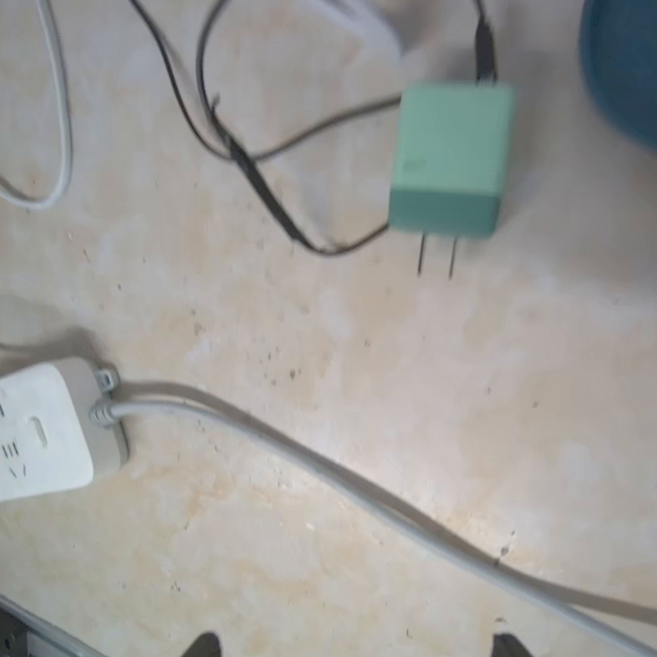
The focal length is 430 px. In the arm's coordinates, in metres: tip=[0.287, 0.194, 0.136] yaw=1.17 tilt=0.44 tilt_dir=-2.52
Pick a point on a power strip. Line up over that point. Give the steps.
Power strip: pixel (33, 450)
Going straight down, the gripper lands at: (453, 443)
Offset right in the image ≈ -0.268 m
Offset up in the image ≈ -0.036 m
Image right, in the arm's axes = (cos(yaw), sin(yaw)) = (cos(1.17), sin(1.17)) = (0.390, 0.921)
Image up, in the arm's axes = (-sin(yaw), cos(yaw)) = (-0.921, 0.390)
Move = offset right · image right + offset up · image up = -0.268 · (0.390, 0.921) + (-0.036) · (-0.921, 0.390) = (-0.071, -0.261) m
Target = tip + move = (0.287, 0.194) + (-0.071, -0.261) = (0.216, -0.067) m
Length of the move = √((-0.071)² + (-0.261)²) = 0.270 m
Lined up already (within 0.02 m)? 0.270 ≥ 0.02, so no
